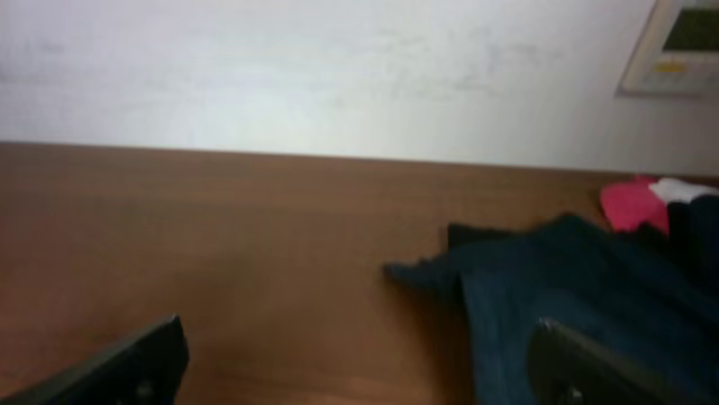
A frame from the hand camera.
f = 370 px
is the navy cloth at (643, 299) more right than the gripper fingers
[1] Yes [2] No
1
how far do I still have to push forward to be even with the navy cloth at (643, 299)
[1] 12.6 centimetres [2] 21.5 centimetres [3] 7.4 centimetres
2
